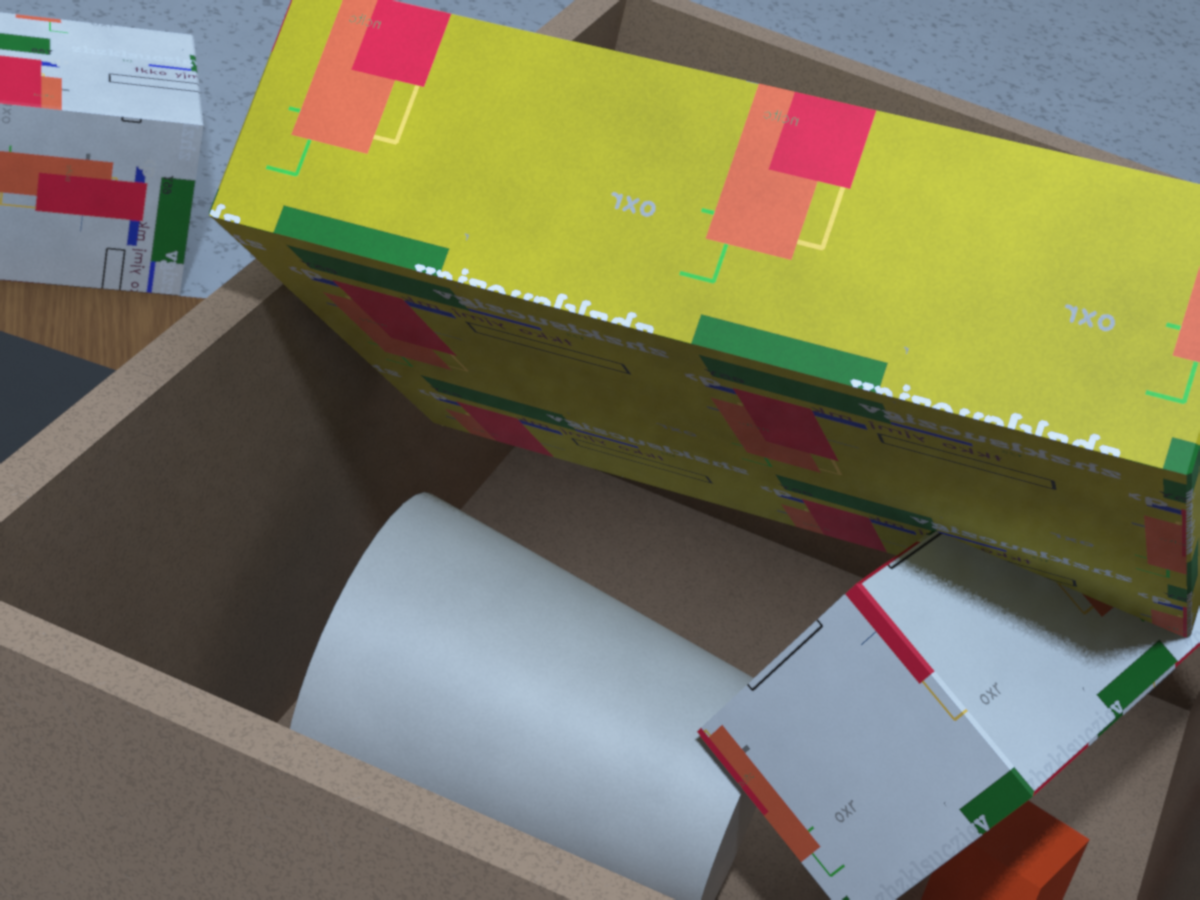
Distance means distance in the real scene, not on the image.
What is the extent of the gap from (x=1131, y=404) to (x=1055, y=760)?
121mm

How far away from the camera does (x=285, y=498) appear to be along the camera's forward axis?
1.966 ft

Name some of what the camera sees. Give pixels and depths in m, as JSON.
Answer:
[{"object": "cup", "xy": [529, 701], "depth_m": 0.586}]

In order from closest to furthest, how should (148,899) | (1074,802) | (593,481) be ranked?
1. (148,899)
2. (1074,802)
3. (593,481)

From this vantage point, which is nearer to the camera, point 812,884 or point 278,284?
point 278,284

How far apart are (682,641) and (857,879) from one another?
83 millimetres

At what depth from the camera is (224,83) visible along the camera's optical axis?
1.00 meters

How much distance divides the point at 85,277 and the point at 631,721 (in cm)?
33.8

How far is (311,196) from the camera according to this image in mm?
486

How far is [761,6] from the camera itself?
1196 mm

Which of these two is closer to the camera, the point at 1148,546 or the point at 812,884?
the point at 1148,546

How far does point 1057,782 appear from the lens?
723 millimetres

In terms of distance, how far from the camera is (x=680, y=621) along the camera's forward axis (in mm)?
748

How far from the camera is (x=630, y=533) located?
2.567 feet

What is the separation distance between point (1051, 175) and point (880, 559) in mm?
345

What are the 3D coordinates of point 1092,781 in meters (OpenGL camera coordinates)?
(0.151, -0.101, -0.727)

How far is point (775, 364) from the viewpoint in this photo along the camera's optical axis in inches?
17.85

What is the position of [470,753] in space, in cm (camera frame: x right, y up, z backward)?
(-3.2, -7.5, -58.7)
